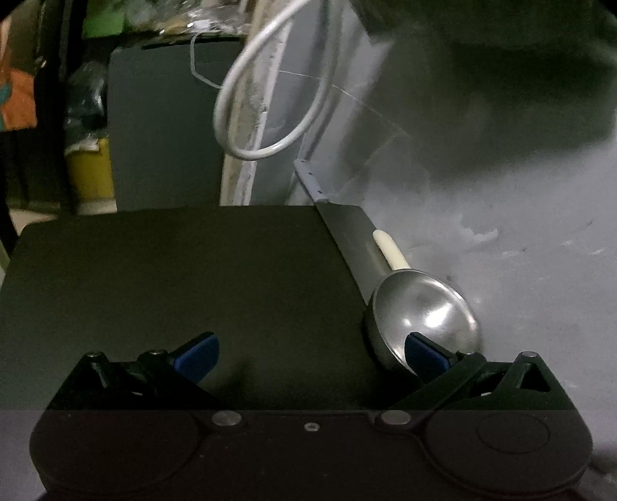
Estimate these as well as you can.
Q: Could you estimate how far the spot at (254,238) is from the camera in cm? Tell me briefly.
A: It's 32 cm away.
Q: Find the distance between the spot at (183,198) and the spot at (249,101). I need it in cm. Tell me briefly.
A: roughly 61 cm
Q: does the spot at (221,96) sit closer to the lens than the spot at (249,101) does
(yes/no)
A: Yes.
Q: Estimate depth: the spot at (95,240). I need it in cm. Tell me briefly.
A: Roughly 25 cm.
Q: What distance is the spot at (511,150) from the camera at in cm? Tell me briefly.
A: 20 cm from the camera.
